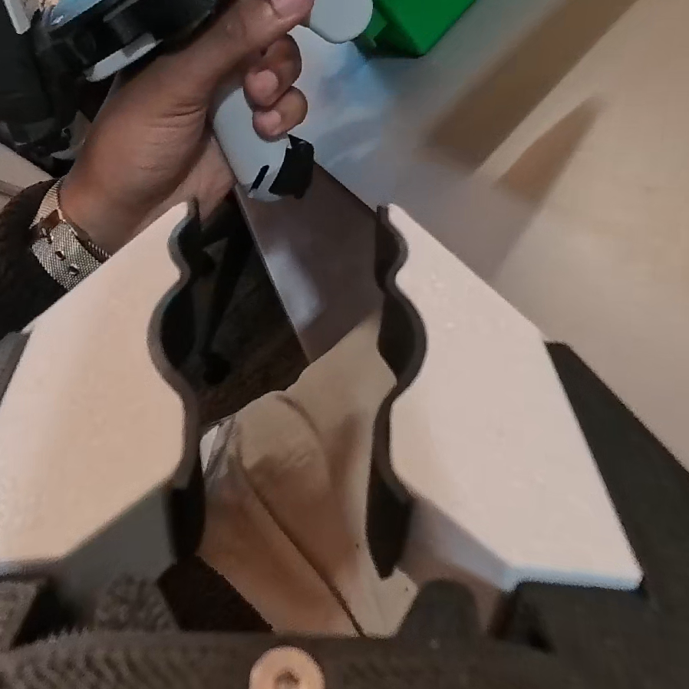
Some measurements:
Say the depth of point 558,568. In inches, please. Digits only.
2.7

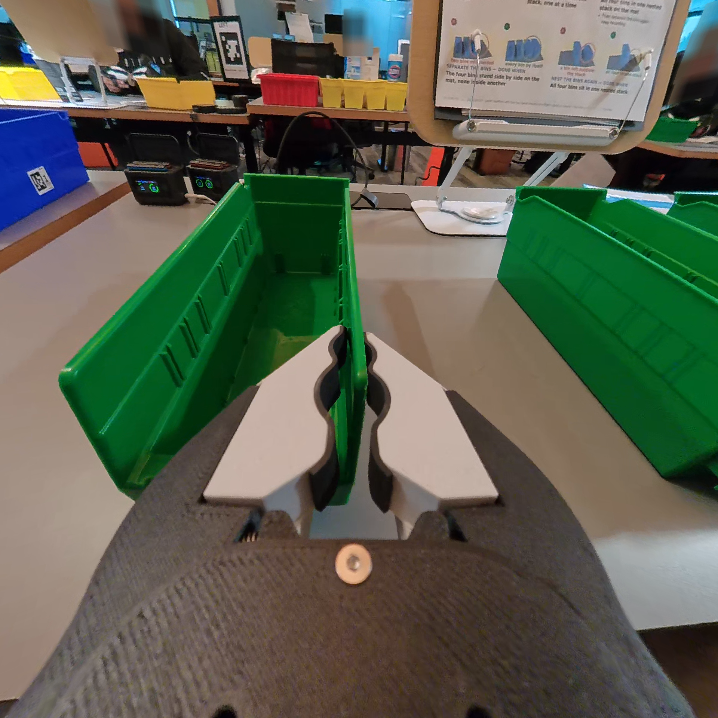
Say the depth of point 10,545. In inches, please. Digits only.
5.9

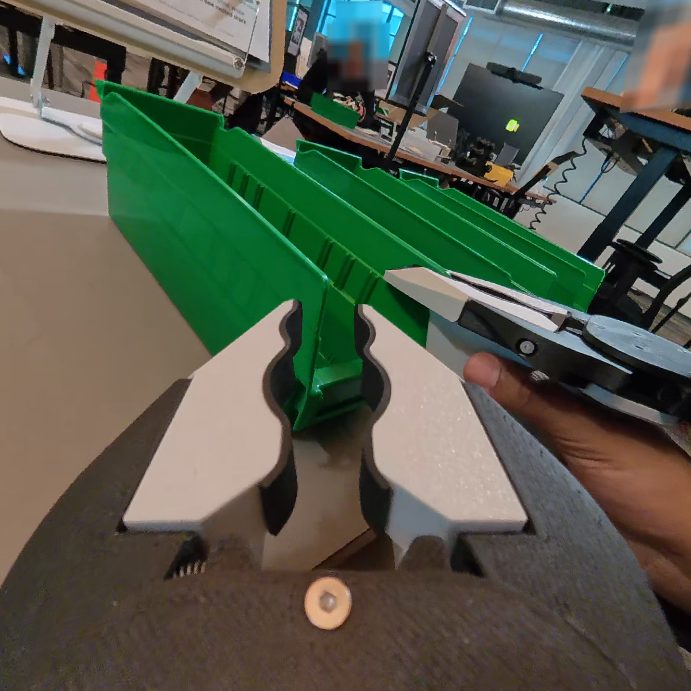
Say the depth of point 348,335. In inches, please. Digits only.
10.2

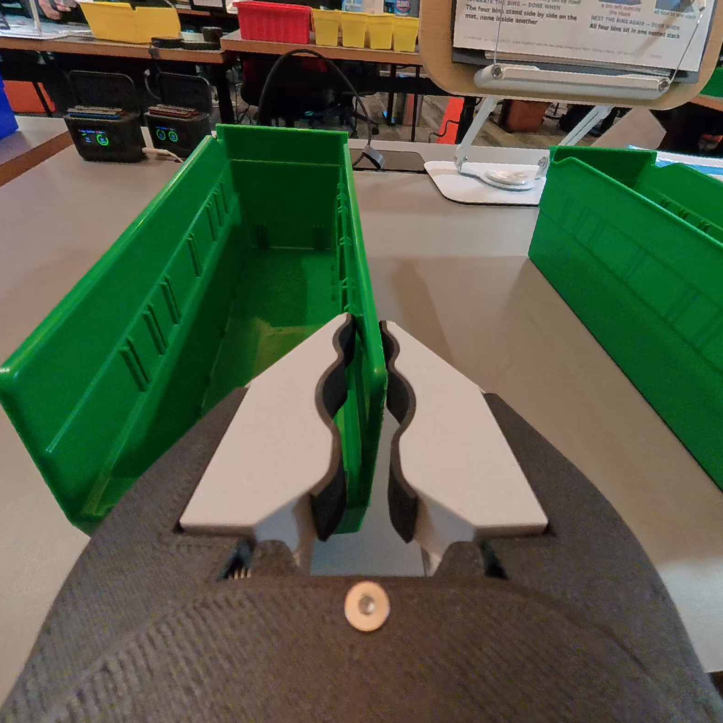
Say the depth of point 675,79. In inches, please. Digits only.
15.5

